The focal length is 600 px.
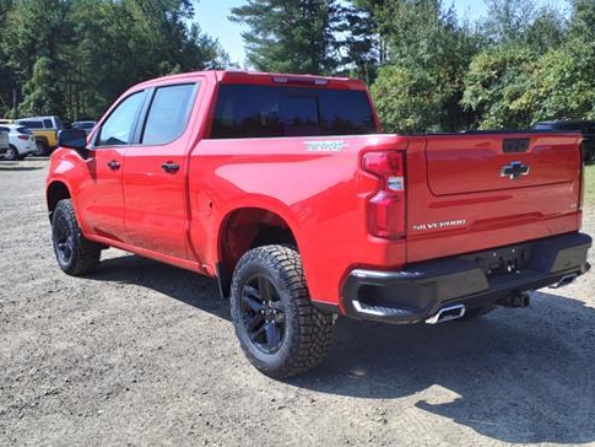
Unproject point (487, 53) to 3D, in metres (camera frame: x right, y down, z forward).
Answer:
(7.93, -7.09, 24.32)

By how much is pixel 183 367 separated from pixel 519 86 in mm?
20949

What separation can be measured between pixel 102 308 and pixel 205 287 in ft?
3.36

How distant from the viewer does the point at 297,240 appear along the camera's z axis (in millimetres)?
3539

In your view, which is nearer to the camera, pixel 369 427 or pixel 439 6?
pixel 369 427

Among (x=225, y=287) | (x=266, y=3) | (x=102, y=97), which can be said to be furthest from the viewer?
(x=102, y=97)

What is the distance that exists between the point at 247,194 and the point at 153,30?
5803 cm

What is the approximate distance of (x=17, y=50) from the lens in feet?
195

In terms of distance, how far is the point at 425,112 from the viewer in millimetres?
26855

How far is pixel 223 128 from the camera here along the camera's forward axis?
455 centimetres

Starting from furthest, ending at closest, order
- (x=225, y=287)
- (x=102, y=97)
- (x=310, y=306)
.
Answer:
(x=102, y=97)
(x=225, y=287)
(x=310, y=306)

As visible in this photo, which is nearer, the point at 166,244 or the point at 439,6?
the point at 166,244

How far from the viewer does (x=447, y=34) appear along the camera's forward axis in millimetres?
26644

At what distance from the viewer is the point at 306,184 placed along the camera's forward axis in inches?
135

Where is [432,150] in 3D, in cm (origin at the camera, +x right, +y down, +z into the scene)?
(72, -39, 312)

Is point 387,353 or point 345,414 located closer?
point 345,414

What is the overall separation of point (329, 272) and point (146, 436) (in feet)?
4.27

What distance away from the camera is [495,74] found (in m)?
23.4

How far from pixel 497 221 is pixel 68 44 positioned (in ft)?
202

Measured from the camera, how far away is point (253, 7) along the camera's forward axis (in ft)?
146

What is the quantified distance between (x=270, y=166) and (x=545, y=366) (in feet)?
7.32

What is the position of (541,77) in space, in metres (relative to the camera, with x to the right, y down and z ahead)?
(8.92, -5.32, 21.24)

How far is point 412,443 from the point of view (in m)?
3.04
